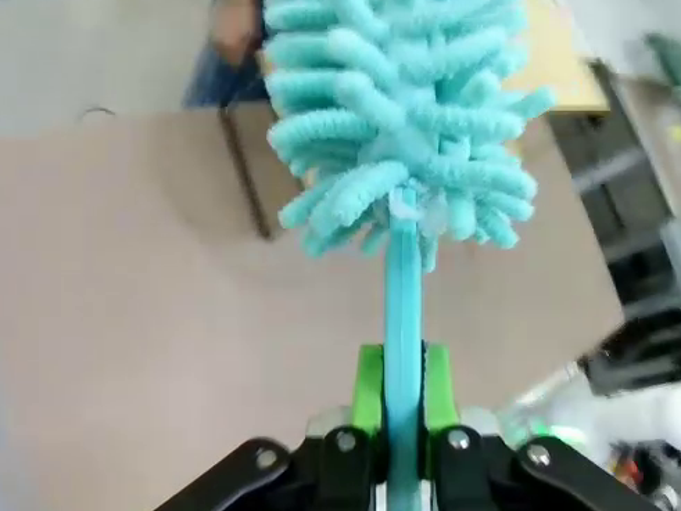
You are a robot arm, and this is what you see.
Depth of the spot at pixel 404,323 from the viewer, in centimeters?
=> Depth: 12.8 cm.
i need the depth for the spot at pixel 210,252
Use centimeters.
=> Maybe 65.2 cm.
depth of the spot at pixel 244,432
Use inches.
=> 23.7 in.
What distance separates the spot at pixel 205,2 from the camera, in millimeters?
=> Approximately 1762 mm.
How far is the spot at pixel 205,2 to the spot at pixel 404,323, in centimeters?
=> Roughly 200.0 cm in a straight line.
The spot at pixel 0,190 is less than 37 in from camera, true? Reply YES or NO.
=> YES
